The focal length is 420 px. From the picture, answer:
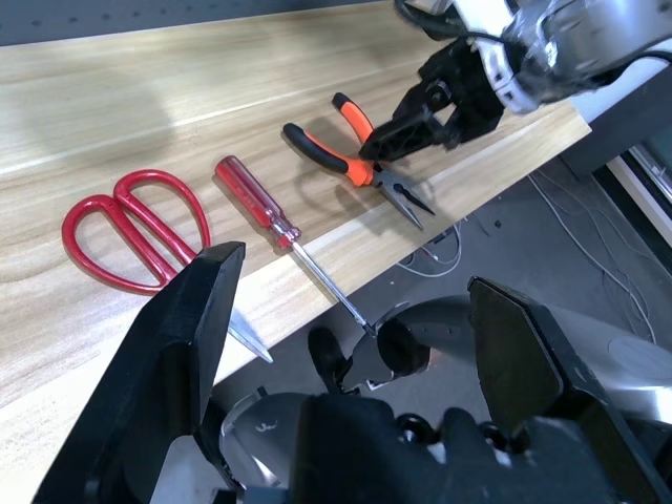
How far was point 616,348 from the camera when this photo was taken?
1.230 feet

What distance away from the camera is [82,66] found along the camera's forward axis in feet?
1.092

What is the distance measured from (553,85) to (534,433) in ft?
0.834

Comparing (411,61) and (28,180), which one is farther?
(411,61)

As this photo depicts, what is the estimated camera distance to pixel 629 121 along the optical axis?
1.573 meters

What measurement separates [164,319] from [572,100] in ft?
3.779

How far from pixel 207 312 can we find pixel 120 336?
8.08 inches

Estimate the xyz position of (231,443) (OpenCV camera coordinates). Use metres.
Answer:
(-0.119, 0.224, 0.497)

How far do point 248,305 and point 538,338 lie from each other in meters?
0.234

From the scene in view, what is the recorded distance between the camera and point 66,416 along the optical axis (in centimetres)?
23.3

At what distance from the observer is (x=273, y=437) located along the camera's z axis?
1.341 ft

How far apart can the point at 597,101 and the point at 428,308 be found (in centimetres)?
81.2

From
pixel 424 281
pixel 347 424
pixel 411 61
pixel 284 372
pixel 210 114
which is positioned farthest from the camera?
pixel 424 281

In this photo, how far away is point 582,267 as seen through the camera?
59.29 inches

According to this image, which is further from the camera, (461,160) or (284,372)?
(284,372)

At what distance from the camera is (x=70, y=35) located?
0.312 meters

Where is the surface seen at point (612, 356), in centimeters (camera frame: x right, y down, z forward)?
(25.3, 9.0, 36.8)

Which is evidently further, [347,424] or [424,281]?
[424,281]

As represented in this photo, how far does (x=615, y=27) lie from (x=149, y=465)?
0.288m

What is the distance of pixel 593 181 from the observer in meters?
1.767

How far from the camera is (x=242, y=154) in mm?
356

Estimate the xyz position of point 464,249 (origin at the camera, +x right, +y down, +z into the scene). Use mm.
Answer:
(427, -22, 1331)

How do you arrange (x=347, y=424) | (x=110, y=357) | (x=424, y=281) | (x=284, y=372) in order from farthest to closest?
(x=424, y=281) > (x=284, y=372) > (x=110, y=357) > (x=347, y=424)
